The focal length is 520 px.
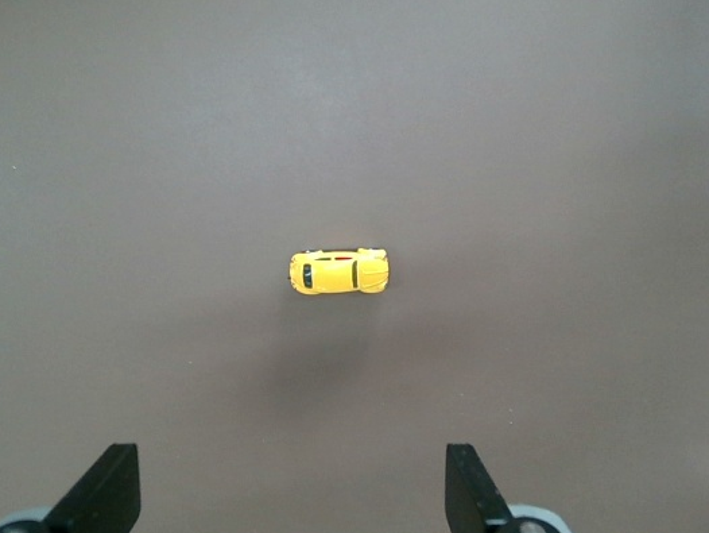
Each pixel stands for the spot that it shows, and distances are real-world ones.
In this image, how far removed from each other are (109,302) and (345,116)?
1.086 ft

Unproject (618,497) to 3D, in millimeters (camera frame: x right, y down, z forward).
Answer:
(317, 278, 648)

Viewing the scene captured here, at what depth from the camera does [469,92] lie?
21.68 inches

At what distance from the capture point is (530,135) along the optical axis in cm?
56.3

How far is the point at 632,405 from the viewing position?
627 millimetres

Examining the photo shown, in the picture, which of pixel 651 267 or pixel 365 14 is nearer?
pixel 365 14

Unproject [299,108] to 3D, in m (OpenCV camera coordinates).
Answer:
(-0.058, -0.166, 0.544)

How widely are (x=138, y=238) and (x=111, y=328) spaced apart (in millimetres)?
109

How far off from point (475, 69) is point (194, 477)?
0.558 meters

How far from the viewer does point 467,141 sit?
56.0 cm

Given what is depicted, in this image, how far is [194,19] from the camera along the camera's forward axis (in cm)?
52.1

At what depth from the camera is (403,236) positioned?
0.575m

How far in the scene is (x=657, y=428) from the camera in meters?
0.634

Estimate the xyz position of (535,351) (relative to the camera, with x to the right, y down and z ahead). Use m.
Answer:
(0.206, 0.097, 0.608)

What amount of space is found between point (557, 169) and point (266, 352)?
378mm

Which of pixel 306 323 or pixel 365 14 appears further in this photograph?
pixel 306 323

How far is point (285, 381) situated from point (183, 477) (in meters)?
0.171

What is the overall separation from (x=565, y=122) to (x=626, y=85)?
7.3 centimetres

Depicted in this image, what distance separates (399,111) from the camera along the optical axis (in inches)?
21.66

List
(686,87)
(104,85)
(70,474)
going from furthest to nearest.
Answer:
(70,474) → (686,87) → (104,85)

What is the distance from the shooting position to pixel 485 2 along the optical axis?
1.756 ft

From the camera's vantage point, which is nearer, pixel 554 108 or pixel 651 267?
pixel 554 108

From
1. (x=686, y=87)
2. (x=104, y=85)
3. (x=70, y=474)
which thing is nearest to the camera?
(x=104, y=85)
